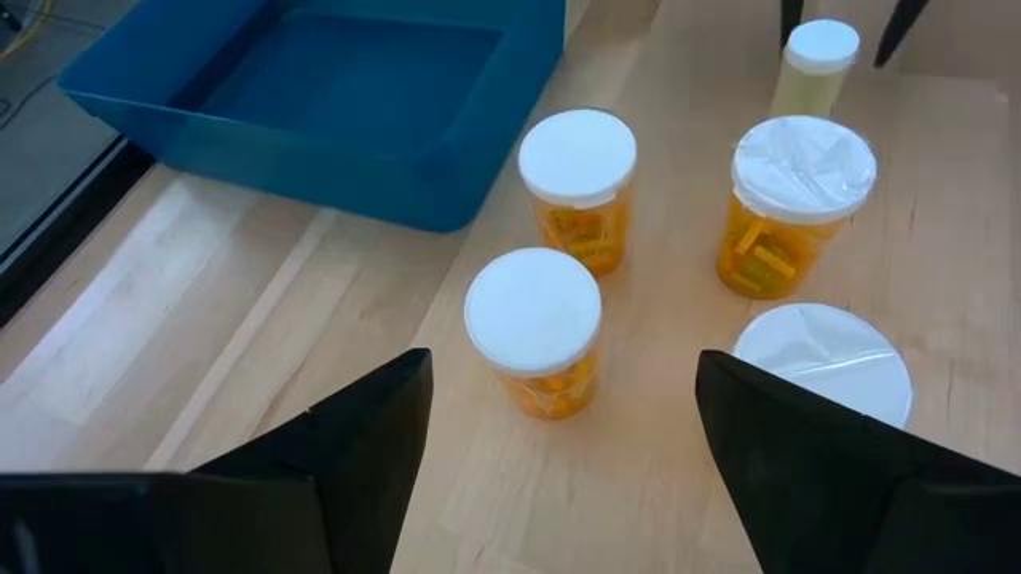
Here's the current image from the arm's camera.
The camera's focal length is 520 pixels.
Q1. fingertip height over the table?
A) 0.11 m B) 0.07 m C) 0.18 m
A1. A

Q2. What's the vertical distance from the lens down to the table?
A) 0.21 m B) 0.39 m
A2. A

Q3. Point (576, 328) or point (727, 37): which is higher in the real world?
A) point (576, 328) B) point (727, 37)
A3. A

